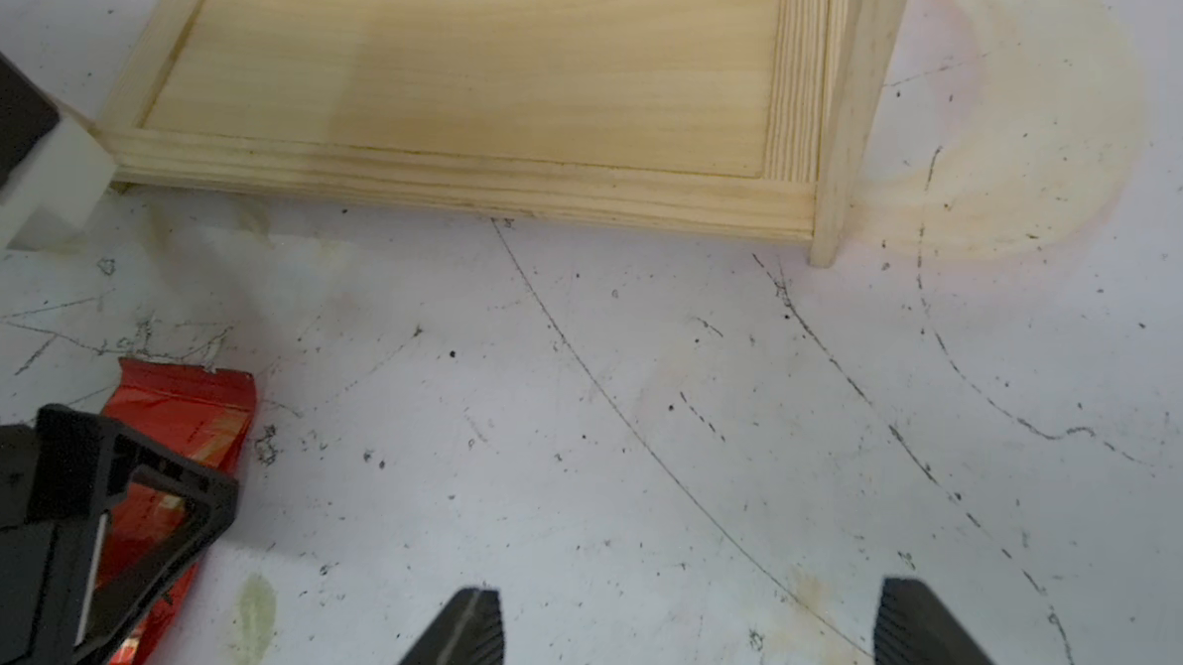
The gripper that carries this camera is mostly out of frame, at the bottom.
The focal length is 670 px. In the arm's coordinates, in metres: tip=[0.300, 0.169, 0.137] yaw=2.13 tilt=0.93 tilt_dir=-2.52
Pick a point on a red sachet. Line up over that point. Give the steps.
Red sachet: at (191, 407)
Spot straight below the gripper: (720, 609)
Error right in the picture ≈ -0.182 m
Error up in the picture ≈ 0.057 m
Picture right, in the arm's axes = (cos(yaw), sin(yaw)) = (cos(2.13), sin(2.13)) = (-0.531, 0.848)
Picture up, in the arm's axes = (-sin(yaw), cos(yaw)) = (-0.848, -0.531)
Move = error right · picture right + error up · picture up = -0.182 · (-0.531, 0.848) + 0.057 · (-0.848, -0.531) = (0.048, -0.185) m
New position = tip + move = (0.300, 0.169) + (0.048, -0.185) = (0.348, -0.016) m
Length of the move = √(0.048² + (-0.185)²) = 0.191 m
Lined up already (within 0.02 m)? 0.191 ≥ 0.02, so no
